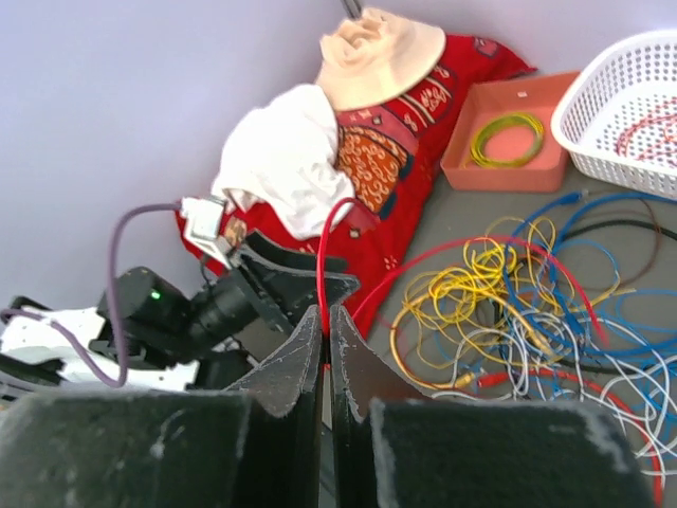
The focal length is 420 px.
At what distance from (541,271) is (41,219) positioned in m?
0.784

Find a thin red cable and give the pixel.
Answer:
[321,254]

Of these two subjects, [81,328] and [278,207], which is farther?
[278,207]

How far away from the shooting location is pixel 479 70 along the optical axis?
2.430 ft

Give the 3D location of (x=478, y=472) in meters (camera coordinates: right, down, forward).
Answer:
(0.010, 0.016, 0.030)

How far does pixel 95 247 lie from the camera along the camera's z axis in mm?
745

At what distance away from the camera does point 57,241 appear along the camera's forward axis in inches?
27.59

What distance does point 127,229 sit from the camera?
2.524 feet

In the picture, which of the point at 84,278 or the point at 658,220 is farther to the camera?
the point at 84,278

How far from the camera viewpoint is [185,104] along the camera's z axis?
0.764m

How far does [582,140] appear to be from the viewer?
0.649 m

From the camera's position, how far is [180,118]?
76.7 cm

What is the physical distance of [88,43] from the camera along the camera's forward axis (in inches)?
25.04

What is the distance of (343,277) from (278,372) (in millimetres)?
313

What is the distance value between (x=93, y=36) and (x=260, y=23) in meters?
0.306

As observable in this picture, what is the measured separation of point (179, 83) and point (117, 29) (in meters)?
0.121

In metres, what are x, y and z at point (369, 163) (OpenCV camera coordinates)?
(0.052, -0.157, 0.694)

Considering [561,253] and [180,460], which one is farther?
[561,253]
